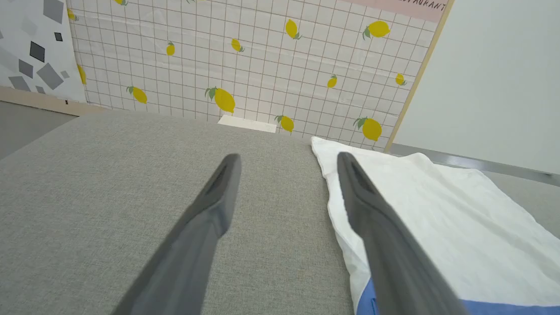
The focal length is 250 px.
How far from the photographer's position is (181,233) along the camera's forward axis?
0.073m

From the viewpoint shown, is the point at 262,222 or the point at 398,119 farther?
the point at 398,119

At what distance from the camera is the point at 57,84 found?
98.0 cm

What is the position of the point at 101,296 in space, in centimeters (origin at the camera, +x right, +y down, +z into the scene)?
(-14.2, 11.1, 19.5)

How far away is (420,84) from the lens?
103.0cm

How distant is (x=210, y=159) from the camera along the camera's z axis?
360mm

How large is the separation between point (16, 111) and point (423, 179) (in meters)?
1.541

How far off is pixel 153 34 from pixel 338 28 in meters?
0.648

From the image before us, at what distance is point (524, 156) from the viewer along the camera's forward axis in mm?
1185

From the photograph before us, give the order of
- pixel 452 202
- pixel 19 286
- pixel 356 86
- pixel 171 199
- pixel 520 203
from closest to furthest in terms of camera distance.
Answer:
pixel 19 286 → pixel 171 199 → pixel 452 202 → pixel 520 203 → pixel 356 86

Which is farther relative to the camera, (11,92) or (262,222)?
(11,92)

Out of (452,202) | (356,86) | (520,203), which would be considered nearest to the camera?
(452,202)

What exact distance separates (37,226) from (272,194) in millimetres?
243

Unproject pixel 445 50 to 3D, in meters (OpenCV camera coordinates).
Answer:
(0.668, -0.431, 0.948)

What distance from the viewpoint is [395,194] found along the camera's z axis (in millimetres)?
354

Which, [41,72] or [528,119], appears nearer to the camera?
[41,72]

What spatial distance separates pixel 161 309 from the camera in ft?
0.186

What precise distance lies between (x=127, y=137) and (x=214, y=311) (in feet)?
0.992

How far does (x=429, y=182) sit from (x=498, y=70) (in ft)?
3.188

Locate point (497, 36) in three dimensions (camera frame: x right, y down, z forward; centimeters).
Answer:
(85.8, -47.6, 90.5)

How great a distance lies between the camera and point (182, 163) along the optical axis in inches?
13.49

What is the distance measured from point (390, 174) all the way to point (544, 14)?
1.106 metres

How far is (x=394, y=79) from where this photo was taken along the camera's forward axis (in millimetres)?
868
